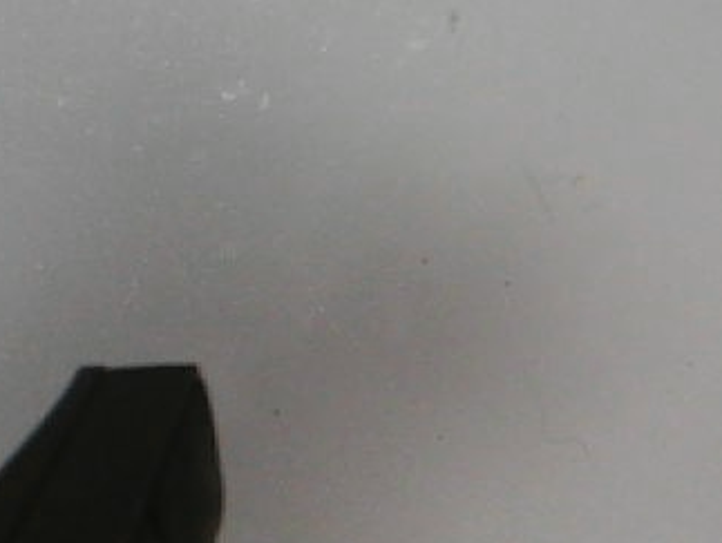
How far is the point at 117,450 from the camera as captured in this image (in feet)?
0.320

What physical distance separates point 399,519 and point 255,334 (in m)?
0.063

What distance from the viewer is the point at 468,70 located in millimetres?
326

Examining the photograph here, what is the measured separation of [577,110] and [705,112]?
39 millimetres

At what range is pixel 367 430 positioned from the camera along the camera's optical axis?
1.013ft

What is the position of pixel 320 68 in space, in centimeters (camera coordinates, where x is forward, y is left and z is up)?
(32.7, 1.2, 6.1)

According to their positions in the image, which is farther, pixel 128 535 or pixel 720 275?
pixel 720 275

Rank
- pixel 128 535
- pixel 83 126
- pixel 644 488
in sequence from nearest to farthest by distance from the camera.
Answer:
pixel 128 535 < pixel 644 488 < pixel 83 126

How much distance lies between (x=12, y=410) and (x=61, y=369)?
1.6 centimetres

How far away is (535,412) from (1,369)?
0.146 m

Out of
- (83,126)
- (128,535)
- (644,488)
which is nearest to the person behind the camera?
(128,535)

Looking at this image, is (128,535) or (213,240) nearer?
(128,535)

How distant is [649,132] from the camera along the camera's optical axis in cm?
32.1

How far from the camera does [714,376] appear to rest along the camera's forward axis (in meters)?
0.308

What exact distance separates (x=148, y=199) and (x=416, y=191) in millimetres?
77

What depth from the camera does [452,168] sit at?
321mm

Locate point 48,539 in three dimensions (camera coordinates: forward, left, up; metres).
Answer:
(0.087, 0.023, -0.020)

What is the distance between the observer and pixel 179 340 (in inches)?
12.37

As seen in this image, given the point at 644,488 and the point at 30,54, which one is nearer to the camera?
the point at 644,488

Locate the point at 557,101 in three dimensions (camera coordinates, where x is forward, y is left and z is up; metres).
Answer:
(0.323, -0.059, 0.051)

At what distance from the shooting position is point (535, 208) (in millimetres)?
318

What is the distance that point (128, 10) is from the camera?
0.331 metres

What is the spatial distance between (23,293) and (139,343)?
0.035m
